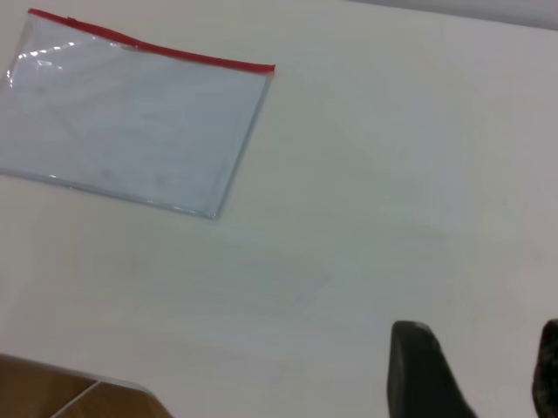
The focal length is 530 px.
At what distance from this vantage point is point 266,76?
0.652 meters

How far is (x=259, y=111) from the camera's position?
62.6 cm

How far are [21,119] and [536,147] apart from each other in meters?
0.586

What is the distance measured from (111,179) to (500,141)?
431 mm

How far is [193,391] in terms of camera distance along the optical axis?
46.3cm

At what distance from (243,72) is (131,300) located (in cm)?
31.3

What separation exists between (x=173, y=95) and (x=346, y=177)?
233mm

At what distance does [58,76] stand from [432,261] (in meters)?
0.491

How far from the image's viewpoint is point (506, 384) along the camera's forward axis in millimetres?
459

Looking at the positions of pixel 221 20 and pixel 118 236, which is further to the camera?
pixel 221 20

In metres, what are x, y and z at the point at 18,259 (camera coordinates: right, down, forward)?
(-0.253, 0.046, 0.531)

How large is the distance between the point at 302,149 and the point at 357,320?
20.5cm

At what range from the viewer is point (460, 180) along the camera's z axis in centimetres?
56.9

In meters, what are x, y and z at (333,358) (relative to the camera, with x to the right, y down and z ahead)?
(0.053, 0.130, 0.476)

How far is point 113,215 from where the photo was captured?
554 millimetres

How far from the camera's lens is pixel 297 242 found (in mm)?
533

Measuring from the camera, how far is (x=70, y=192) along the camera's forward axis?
1.880 ft

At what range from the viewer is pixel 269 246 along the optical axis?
0.532 metres

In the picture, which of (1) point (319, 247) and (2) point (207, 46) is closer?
(1) point (319, 247)

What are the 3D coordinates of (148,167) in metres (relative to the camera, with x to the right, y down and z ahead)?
(-0.138, -0.051, 0.584)
